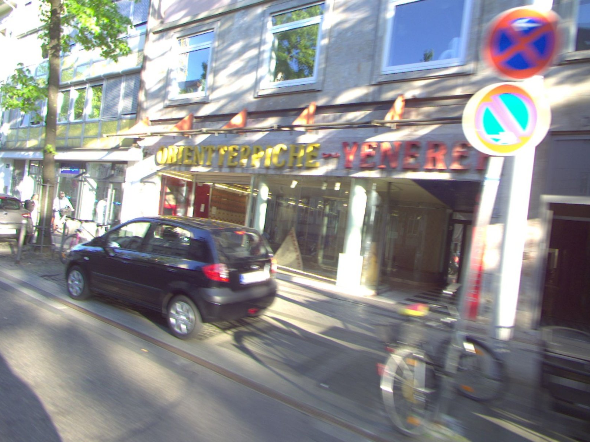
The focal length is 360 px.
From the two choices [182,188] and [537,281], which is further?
[182,188]

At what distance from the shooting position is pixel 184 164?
1212 cm

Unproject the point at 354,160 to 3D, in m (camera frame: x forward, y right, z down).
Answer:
(8.82, 1.44, -1.40)

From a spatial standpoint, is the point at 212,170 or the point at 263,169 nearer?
the point at 263,169

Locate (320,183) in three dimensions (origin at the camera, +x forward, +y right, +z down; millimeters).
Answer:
(10435, 733, -1014)

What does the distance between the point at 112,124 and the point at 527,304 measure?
49.0 feet

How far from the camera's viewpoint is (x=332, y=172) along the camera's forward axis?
29.8 ft

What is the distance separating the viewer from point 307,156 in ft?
31.0

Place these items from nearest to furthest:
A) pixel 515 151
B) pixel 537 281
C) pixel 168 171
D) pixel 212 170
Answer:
pixel 515 151 < pixel 537 281 < pixel 212 170 < pixel 168 171

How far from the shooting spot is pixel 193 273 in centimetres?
446

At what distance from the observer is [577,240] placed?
43.3 feet

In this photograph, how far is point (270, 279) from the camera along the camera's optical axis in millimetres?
5319

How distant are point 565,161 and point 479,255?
7.25ft

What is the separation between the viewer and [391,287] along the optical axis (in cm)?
1030

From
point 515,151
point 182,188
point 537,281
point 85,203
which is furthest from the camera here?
point 85,203

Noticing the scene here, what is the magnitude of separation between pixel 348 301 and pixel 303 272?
117 inches

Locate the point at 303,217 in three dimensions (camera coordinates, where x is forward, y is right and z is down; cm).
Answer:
(2227, 52, -22)

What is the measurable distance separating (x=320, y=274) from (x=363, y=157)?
146 inches

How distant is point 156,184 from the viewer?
1307 cm

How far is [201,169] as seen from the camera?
11660 millimetres

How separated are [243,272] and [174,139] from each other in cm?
880

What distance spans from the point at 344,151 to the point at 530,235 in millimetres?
4323

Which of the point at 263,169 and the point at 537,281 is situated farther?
the point at 263,169
